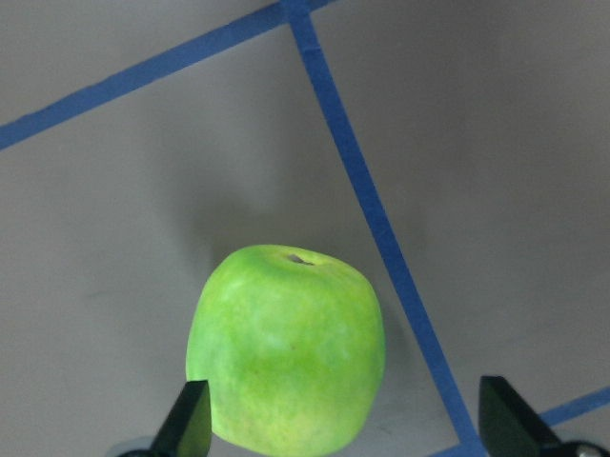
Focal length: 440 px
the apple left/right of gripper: left
